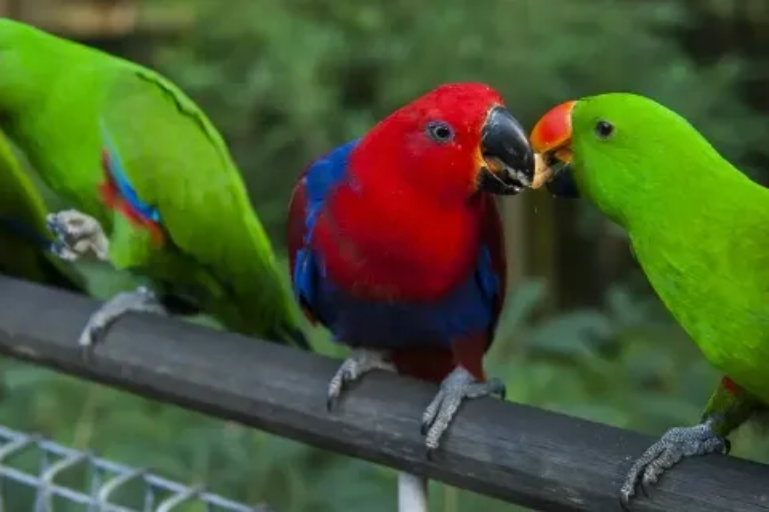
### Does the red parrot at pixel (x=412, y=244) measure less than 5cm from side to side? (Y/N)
N.

